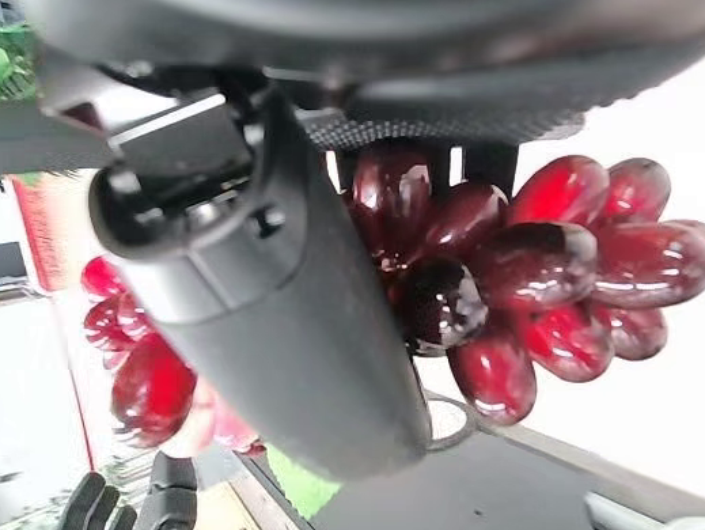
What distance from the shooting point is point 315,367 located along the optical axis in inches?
2.63

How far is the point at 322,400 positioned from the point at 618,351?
0.276 ft

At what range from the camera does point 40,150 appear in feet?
0.637

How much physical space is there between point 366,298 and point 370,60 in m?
0.037

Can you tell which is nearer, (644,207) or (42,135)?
(644,207)

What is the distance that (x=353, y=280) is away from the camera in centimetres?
6.8

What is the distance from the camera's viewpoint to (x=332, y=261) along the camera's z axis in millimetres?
64

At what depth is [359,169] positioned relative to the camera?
3.90 inches

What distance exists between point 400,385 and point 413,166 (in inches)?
1.97

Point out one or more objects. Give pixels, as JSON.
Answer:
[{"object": "red grapes", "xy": [534, 275]}]

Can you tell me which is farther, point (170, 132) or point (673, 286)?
point (673, 286)

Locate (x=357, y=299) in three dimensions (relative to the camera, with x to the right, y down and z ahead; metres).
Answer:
(0.001, 0.006, 0.069)

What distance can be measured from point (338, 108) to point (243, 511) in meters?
0.968

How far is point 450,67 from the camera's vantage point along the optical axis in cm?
5.2

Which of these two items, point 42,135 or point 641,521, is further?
point 641,521

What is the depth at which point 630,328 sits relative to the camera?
102mm

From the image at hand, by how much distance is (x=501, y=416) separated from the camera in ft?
0.305

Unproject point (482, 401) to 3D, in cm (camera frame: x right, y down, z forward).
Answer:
(3.0, 3.2, 9.3)
